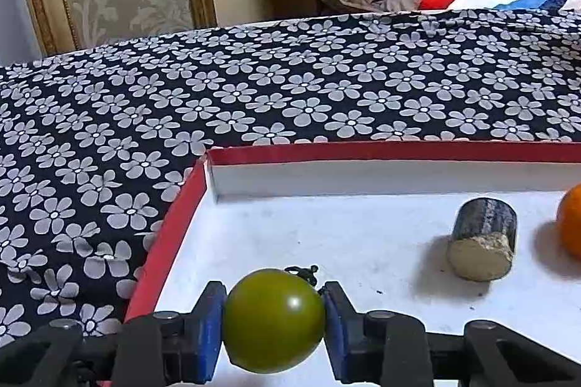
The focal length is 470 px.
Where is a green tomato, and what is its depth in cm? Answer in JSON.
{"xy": [272, 313], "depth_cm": 13.0}
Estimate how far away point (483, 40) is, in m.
0.466
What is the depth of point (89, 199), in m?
0.310
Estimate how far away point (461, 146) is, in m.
0.256
